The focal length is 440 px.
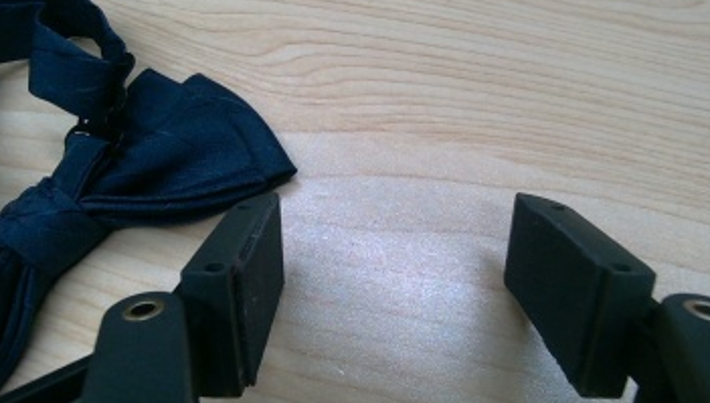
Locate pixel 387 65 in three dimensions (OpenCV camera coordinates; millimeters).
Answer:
(11, -45, 147)

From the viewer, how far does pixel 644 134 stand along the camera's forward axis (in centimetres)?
13.3

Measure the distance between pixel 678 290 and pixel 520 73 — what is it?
0.079 m

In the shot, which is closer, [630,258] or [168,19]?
[630,258]

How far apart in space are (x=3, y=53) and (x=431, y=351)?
6.19 inches

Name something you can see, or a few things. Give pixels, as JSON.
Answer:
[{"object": "bow tie", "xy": [104, 177]}]

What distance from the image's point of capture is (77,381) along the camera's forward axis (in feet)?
0.199

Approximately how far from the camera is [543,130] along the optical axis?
134mm

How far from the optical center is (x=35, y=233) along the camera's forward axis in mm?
99

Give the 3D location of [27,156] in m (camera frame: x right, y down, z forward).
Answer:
(-0.096, -0.013, 0.129)

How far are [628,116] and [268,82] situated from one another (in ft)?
0.376

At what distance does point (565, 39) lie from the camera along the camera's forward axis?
15.3cm

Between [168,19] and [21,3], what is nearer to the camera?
[21,3]

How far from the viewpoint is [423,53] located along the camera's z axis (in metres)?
0.150

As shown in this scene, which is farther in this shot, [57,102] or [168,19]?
[168,19]

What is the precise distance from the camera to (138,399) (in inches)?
1.87

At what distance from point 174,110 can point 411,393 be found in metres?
0.096

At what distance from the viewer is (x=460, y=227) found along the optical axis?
118 mm
